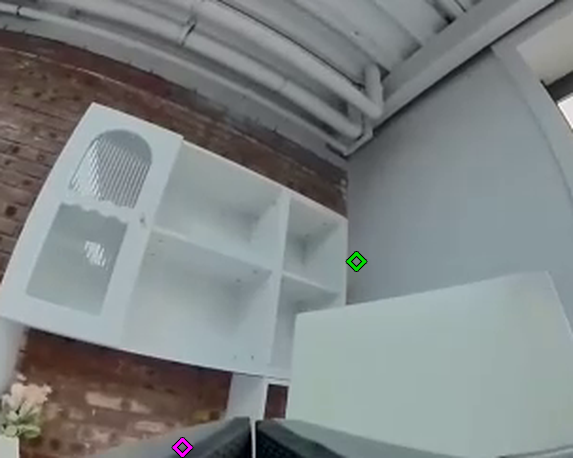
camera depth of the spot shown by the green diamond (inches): 62
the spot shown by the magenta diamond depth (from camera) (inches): 3
